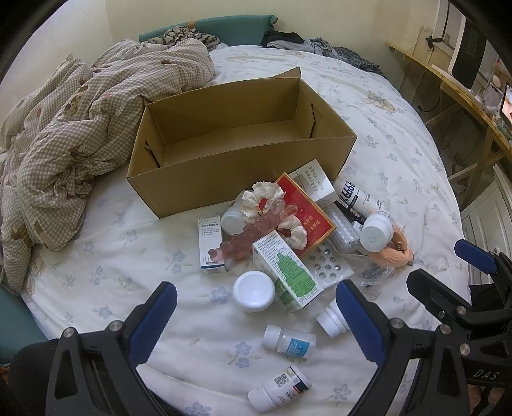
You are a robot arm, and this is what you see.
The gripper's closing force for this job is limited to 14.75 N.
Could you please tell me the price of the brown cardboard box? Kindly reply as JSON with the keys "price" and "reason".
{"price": null, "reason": "The photo does not show what the box cost, so I can't tell."}
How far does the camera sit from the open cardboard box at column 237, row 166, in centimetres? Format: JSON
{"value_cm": 20.0}
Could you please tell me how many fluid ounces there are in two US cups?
16 US fluid ounces
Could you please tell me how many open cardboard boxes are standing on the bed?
There is one open cardboard box on the bed.
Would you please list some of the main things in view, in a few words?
Cardboard box, white bottles, small cartons, checked bedding, floral sheet, gripper.
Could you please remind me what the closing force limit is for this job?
14.75 N
